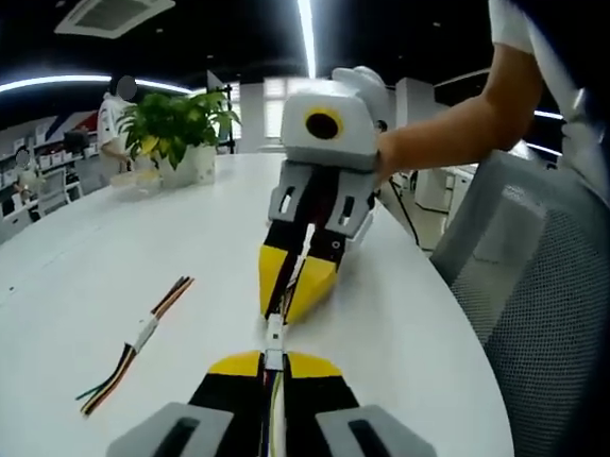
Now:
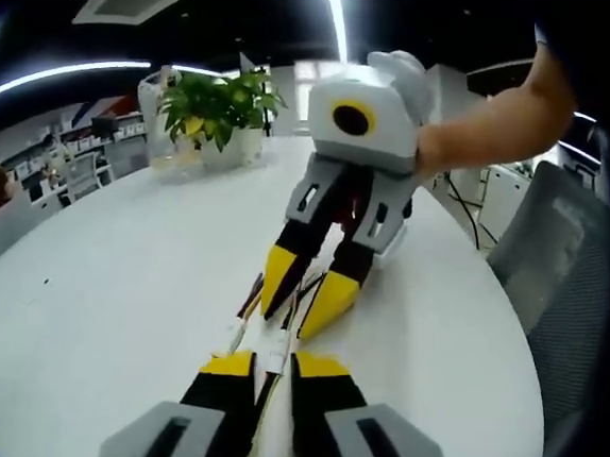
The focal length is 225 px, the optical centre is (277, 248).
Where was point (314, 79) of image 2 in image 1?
[282, 95]
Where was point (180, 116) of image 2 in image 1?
[139, 134]
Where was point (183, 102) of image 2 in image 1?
[142, 121]
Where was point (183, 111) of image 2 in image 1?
[142, 129]
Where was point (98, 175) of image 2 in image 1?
[67, 191]
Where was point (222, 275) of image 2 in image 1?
[152, 280]
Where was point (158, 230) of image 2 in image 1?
[109, 242]
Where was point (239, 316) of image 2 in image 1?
[155, 312]
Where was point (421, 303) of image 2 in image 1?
[336, 302]
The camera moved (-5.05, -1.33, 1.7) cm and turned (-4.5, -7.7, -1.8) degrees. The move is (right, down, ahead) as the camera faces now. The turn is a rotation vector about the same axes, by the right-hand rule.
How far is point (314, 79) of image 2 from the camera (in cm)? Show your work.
In image 1: (282, 95)
Lens distortion: too large to triangulate
Depth ~ 415.0 cm
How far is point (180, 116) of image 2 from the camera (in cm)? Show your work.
In image 1: (139, 134)
Lens distortion: too large to triangulate
Depth ~ 50.2 cm
